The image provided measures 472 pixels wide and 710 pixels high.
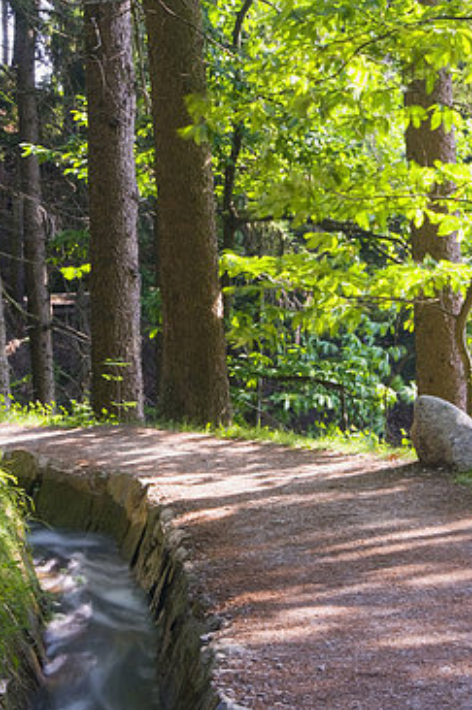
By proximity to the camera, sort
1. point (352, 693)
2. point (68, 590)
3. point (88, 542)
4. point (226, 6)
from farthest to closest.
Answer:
point (226, 6)
point (88, 542)
point (68, 590)
point (352, 693)

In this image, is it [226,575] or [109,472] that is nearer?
[226,575]

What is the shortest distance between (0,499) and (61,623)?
113 centimetres

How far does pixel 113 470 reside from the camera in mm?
9012

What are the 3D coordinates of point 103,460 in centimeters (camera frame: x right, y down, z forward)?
(-124, 99, 959)

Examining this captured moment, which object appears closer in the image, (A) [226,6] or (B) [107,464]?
(B) [107,464]

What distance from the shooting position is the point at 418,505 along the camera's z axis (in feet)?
23.6

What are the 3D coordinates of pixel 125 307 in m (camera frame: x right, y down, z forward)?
(-1.44, -0.62, 13.34)

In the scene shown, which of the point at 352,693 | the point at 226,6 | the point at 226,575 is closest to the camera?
the point at 352,693

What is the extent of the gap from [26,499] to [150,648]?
2811 millimetres

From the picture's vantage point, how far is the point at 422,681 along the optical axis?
3933 millimetres

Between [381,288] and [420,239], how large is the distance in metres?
1.86

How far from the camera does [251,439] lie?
11.4 metres

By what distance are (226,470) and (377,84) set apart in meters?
4.13

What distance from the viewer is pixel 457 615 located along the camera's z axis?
475cm

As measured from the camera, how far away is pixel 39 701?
5.41m

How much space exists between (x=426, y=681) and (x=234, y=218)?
41.2ft

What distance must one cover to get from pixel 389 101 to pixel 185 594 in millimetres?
4518

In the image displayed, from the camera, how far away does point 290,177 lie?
773 centimetres

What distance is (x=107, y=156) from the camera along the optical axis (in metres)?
13.2

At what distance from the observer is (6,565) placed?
583cm

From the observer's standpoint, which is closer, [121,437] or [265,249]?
[121,437]

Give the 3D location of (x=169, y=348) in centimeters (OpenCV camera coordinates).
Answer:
(-81, -8, 1258)
